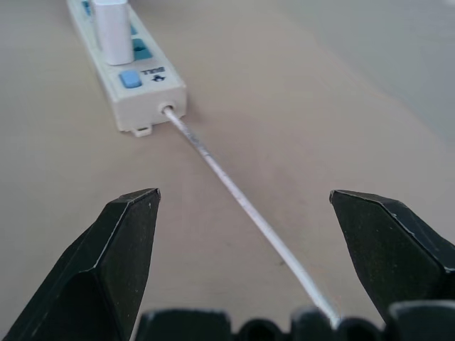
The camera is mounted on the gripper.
Is the horizontal gap from the power strip to the left edge bigger than half the image width? no
Does dragging the blue switch leftward take it away from the middle of the image? yes
